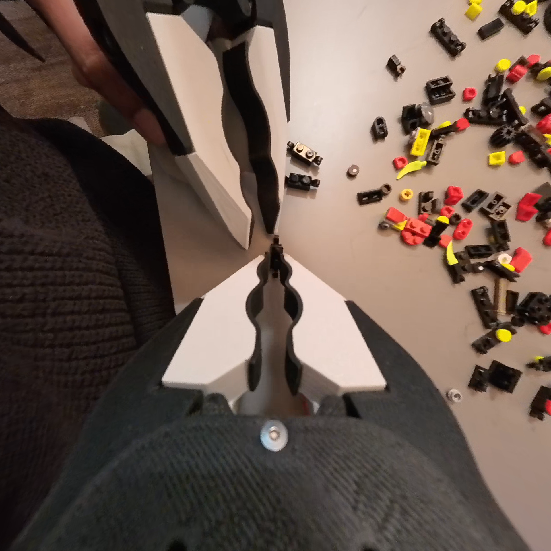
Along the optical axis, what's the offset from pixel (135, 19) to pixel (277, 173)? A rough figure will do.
approximately 6 centimetres

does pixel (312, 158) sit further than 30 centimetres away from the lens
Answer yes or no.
no

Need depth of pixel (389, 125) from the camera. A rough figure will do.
approximately 17 centimetres

